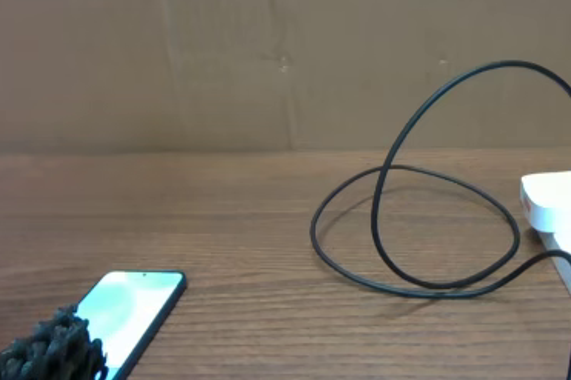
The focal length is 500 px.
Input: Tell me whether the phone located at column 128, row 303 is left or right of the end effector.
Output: Left.
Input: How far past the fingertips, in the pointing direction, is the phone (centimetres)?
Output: 23.2 cm.
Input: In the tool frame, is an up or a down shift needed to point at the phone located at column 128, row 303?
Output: Down.
